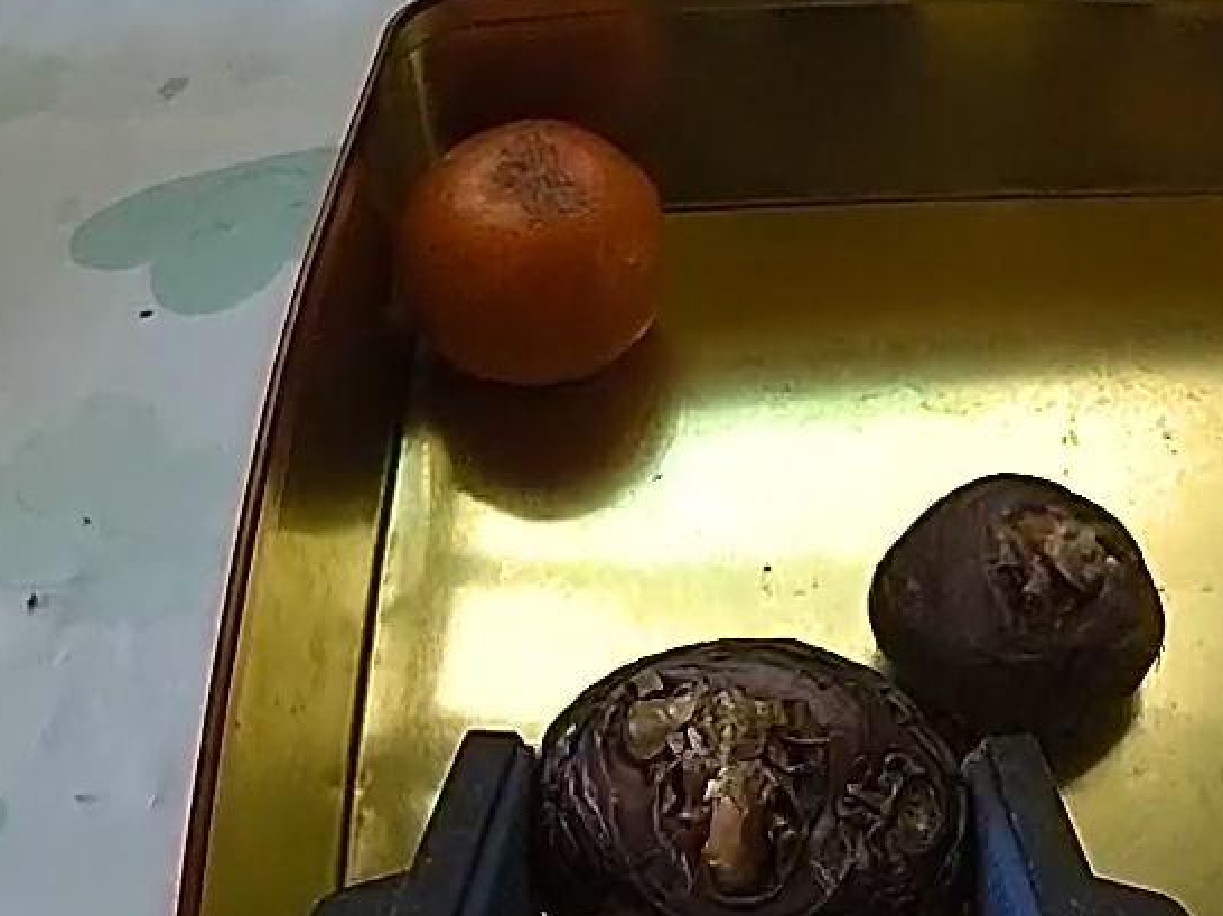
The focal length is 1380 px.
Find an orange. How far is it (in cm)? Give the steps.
Location: (531, 236)
Opposite edges: (529, 119), (529, 386)
Span in the image = 386 - 119 = 267 px
Actual span ~ 4.0 cm
Depth = focal length * actual span / span in the image = 1380 * 4.0 / 267 = 20.7 cm
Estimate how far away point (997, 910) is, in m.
0.101
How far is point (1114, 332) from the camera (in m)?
0.221
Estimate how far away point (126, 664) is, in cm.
17.8
